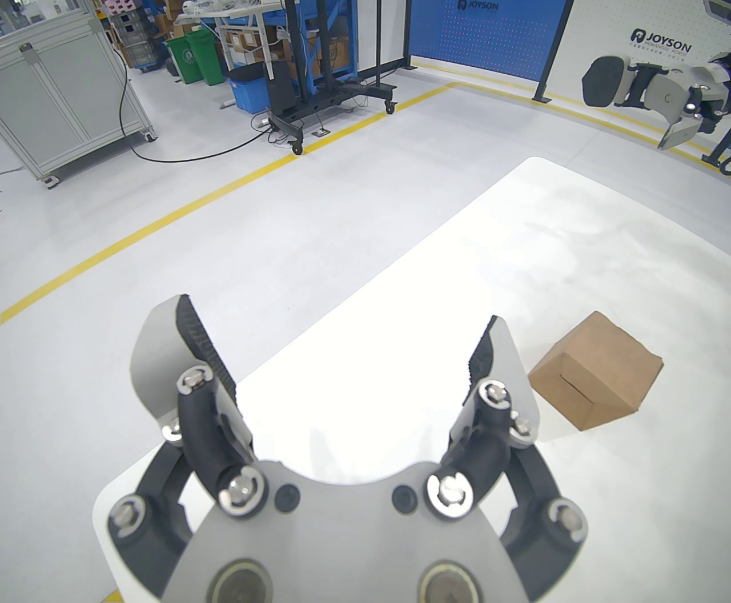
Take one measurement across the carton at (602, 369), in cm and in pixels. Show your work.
Physical span ≈ 11.0 cm
Endpoints: (562, 414), (631, 337)
Span in pixels = √((631 - 562)² + (414 - 337)²) = 103 px
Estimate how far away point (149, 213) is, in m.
1.623
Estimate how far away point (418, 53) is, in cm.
286.9
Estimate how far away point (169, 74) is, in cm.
359.6
